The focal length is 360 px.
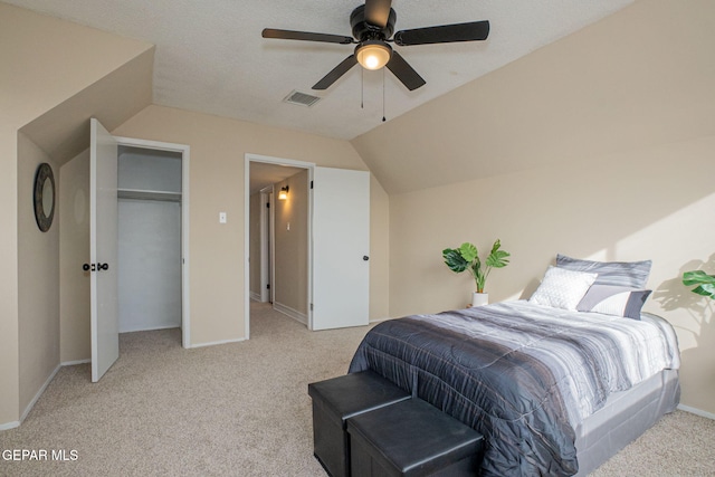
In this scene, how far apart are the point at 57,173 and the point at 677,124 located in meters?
4.82

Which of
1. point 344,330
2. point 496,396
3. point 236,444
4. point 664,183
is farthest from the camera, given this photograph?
point 344,330

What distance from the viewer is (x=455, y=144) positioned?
3.76 m

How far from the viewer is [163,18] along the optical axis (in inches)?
88.7

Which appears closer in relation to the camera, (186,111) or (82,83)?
(82,83)

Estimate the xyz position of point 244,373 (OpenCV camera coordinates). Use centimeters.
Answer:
(-98, 117, 310)

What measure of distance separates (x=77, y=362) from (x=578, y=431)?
404 cm

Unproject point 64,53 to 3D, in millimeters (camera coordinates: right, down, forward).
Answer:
(-1881, -1190, 2307)

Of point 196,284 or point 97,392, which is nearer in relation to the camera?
point 97,392

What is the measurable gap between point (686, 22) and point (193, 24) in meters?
2.88

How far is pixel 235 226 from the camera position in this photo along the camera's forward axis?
405 centimetres

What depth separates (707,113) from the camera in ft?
7.44

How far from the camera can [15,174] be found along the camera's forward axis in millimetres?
2176

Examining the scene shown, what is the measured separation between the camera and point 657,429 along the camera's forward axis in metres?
2.20

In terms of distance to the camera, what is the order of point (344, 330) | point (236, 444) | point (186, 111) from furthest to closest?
1. point (344, 330)
2. point (186, 111)
3. point (236, 444)

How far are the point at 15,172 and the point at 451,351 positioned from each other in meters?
2.74

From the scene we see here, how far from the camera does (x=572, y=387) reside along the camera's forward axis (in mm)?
1599

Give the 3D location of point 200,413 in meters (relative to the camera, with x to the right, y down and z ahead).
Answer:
(-1.05, 1.17, 2.40)

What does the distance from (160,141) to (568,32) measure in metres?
3.65

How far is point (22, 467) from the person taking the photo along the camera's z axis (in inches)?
72.4

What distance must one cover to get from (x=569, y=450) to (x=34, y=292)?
11.0 ft

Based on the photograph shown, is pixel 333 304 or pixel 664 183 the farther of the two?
pixel 333 304

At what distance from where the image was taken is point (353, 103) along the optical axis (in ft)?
11.7
